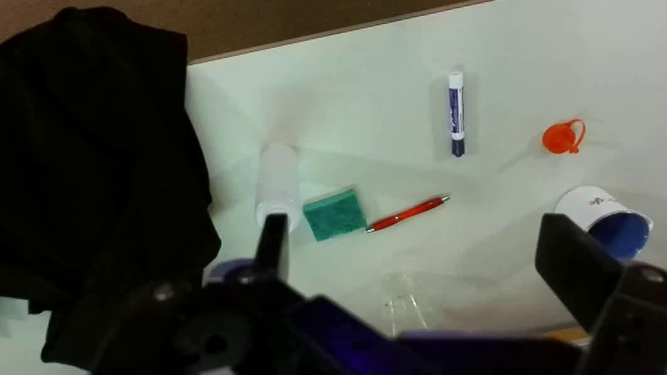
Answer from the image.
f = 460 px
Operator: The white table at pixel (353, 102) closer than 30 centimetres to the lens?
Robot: No.
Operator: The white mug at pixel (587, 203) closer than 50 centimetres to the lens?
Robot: No.
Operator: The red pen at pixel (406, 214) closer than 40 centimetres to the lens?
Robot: No.
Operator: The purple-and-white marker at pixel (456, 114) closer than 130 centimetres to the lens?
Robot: Yes.
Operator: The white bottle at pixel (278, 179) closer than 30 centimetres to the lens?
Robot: No.
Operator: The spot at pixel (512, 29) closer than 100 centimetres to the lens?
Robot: Yes.
